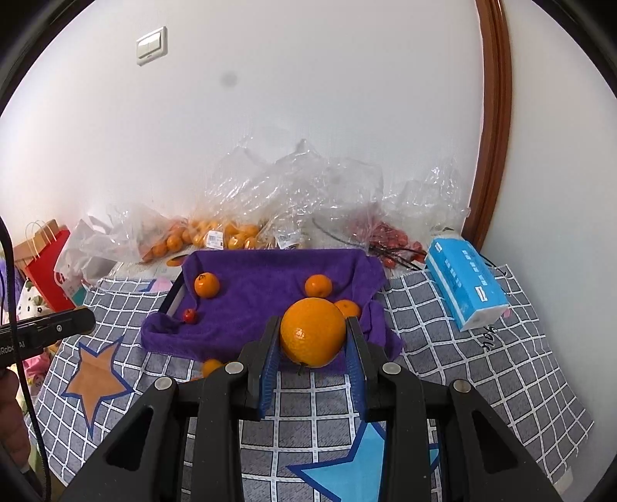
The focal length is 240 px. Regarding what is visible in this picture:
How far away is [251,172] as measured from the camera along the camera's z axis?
436 millimetres

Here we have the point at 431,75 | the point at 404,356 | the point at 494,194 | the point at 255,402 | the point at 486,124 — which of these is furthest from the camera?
the point at 494,194

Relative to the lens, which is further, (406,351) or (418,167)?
(418,167)

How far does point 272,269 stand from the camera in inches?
16.60

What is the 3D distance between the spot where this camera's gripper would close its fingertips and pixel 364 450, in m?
0.18

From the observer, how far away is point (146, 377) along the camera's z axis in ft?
0.82

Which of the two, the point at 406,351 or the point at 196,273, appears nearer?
the point at 406,351

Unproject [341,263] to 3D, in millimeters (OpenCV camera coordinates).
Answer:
(48, 0, 406)

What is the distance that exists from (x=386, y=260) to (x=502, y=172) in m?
0.39

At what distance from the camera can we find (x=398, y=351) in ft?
0.90

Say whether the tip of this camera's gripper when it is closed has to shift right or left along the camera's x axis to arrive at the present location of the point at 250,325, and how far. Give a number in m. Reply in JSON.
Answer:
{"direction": "left", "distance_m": 0.092}

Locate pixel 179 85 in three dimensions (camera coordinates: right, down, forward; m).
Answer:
(-0.295, -0.393, 0.352)

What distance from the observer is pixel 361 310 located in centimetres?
32.2

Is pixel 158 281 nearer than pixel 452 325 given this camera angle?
No

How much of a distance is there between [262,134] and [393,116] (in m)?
0.28

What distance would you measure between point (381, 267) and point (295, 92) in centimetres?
38.1

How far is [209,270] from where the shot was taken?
0.42 meters

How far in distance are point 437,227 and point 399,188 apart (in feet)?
0.41

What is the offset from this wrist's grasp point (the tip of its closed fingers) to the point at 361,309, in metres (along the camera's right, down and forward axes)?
(0.067, 0.028, 0.194)

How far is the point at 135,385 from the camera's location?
23.2cm

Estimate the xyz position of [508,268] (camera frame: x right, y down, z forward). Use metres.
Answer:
(0.438, 0.013, 0.402)

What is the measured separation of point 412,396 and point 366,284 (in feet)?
0.96

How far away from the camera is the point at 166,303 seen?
33.2 centimetres

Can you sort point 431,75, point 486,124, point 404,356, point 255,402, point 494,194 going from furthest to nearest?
point 494,194
point 486,124
point 431,75
point 404,356
point 255,402

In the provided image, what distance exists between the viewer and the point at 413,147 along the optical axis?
456 mm

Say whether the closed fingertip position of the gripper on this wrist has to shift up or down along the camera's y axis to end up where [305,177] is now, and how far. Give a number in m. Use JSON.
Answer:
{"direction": "up", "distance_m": 0.187}

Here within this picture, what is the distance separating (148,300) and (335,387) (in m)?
0.37
